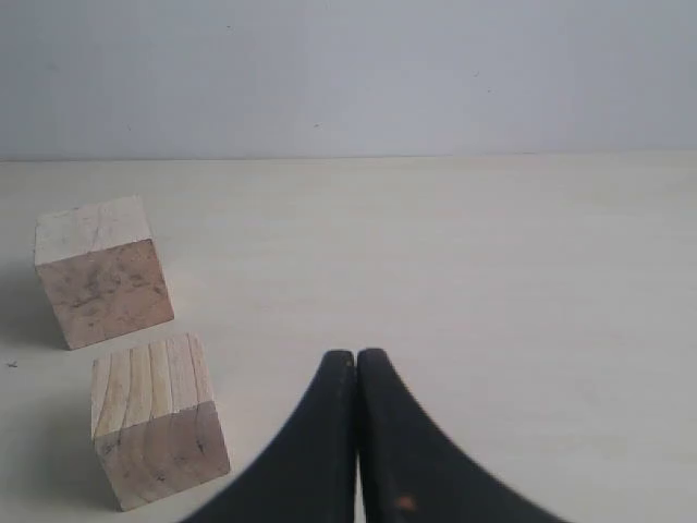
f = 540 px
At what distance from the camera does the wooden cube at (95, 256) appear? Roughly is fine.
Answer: 36 centimetres
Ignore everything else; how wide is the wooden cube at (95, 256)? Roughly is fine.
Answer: 8 centimetres
